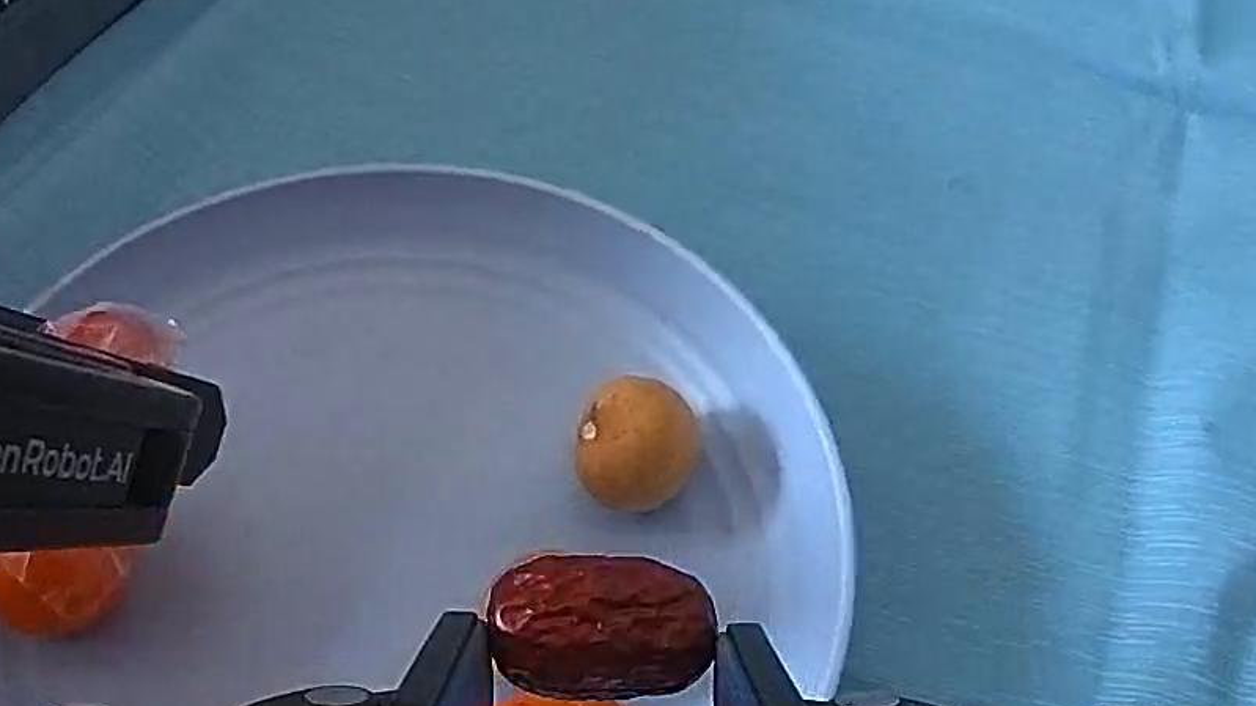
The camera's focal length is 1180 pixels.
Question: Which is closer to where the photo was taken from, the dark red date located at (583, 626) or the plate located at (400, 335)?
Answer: dark red date

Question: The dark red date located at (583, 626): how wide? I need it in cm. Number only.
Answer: 1.8

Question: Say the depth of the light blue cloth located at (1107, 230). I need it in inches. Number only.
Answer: 12.1

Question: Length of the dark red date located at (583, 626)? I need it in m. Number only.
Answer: 0.027

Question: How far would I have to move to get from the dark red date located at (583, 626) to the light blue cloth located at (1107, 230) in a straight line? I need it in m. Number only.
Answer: 0.232

